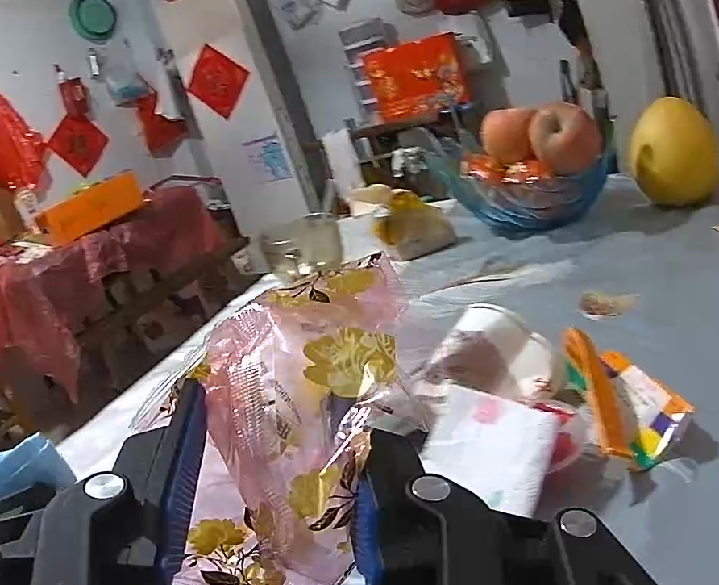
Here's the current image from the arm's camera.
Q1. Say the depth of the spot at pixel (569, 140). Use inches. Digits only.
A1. 19.0

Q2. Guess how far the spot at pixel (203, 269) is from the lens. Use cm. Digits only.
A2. 198.7

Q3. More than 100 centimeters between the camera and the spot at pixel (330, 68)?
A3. yes

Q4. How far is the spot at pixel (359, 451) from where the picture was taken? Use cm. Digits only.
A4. 10.2

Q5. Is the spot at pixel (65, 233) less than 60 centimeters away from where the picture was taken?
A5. no

